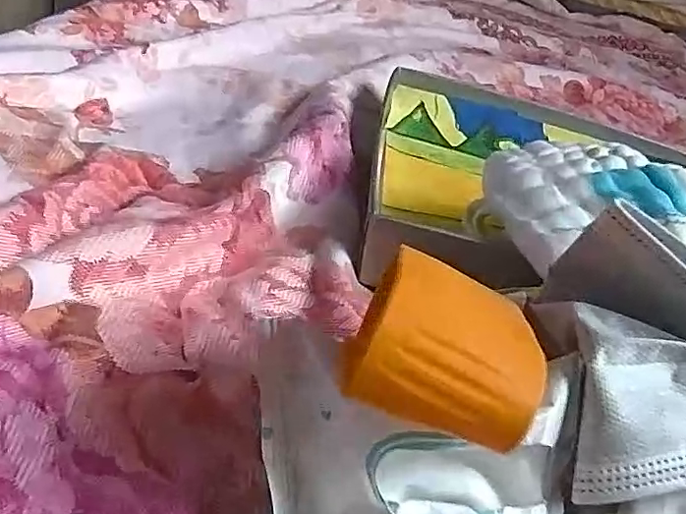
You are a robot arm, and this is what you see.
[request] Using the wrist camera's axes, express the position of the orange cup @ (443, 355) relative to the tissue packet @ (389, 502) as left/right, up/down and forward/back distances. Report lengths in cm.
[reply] Right by 1.1 cm; up by 3.7 cm; back by 1.8 cm
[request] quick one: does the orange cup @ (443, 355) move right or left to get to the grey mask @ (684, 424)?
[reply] Right
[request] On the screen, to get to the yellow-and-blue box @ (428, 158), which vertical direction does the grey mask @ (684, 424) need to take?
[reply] Up
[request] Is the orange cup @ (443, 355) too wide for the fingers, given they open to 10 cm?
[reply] Nope
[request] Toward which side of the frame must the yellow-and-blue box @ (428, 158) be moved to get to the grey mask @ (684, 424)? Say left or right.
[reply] Right
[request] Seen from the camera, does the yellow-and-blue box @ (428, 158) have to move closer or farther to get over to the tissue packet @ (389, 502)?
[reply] Closer
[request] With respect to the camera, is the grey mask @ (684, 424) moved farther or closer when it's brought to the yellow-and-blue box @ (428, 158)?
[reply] Farther
